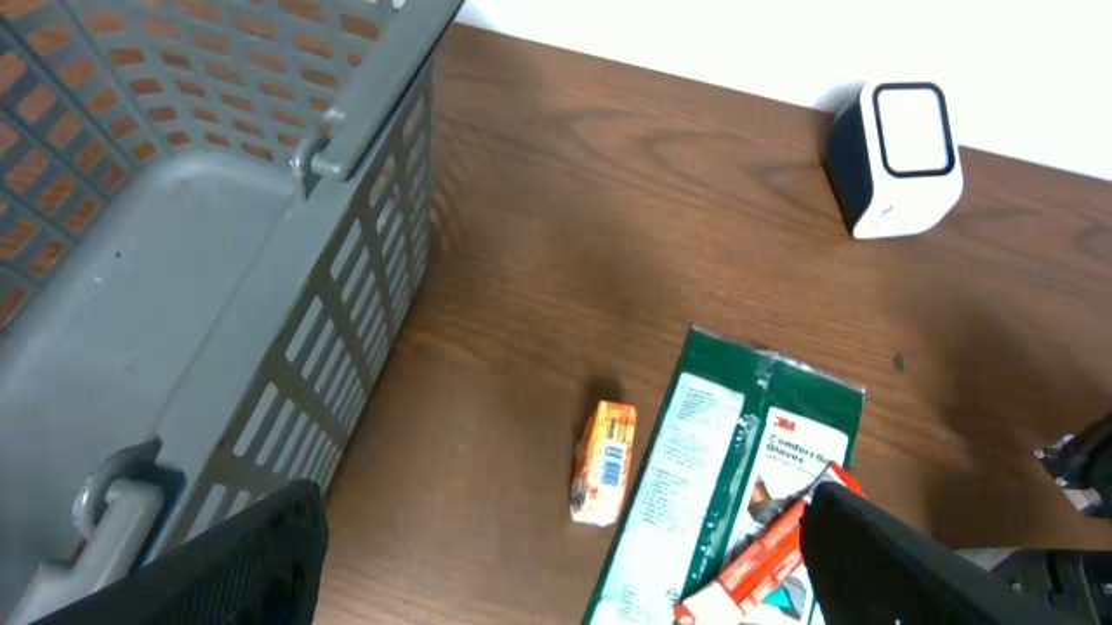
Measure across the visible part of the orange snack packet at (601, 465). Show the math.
Physical span ≈ 7.5 cm
Edges: (594, 523), (610, 404)
Apparent span = sqrt((610 - 594)^2 + (523 - 404)^2) = 120 px
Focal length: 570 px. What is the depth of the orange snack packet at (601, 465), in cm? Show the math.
Depth = focal length * physical span / apparent span = 570 * 7.5 / 120 = 35.6 cm
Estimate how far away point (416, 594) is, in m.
0.365
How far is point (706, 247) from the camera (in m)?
0.498
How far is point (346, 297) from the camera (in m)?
0.248
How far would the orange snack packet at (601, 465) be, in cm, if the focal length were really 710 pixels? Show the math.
Depth = focal length * physical span / apparent span = 710 * 7.5 / 120 = 44.4 cm
